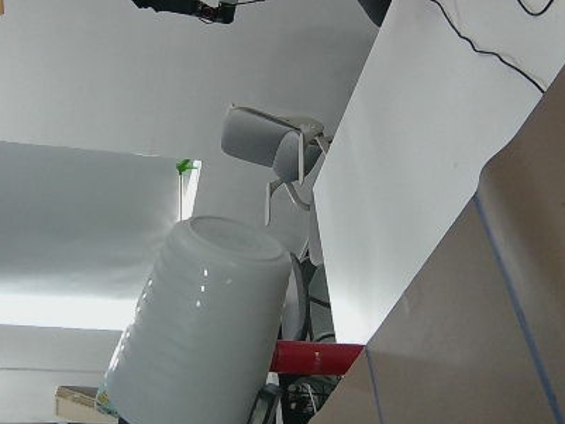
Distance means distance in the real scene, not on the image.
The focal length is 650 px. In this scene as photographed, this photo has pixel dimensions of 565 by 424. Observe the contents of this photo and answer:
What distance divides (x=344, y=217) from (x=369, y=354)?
51.5cm

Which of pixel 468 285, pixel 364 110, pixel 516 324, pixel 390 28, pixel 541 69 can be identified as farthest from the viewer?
pixel 364 110

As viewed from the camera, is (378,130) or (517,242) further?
(378,130)

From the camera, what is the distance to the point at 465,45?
42.10 inches

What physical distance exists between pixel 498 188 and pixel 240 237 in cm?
51.2

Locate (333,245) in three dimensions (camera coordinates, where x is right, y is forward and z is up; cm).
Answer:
(12.5, 162.1, -8.3)

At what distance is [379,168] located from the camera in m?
1.382

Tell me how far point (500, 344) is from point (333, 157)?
0.991 m

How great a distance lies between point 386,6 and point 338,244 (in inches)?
22.29

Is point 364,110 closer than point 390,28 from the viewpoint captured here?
No

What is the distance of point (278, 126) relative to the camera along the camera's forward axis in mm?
2592

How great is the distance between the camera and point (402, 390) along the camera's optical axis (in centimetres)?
96.8

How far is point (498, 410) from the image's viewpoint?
0.734 meters

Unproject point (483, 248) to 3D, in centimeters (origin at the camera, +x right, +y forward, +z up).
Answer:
(23.7, 78.2, -4.3)

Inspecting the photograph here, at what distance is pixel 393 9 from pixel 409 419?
0.839m

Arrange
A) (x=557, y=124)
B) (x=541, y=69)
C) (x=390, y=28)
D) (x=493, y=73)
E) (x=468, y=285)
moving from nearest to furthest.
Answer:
(x=557, y=124) → (x=468, y=285) → (x=541, y=69) → (x=493, y=73) → (x=390, y=28)

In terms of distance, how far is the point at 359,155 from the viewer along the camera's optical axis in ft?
4.917

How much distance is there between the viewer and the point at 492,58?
987mm

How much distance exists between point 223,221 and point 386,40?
3.773 feet

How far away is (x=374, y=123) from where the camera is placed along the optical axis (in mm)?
1428

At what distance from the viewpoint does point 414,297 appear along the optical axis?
94.8 cm

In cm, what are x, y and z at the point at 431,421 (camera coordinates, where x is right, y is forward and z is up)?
(19.4, 87.5, -27.4)
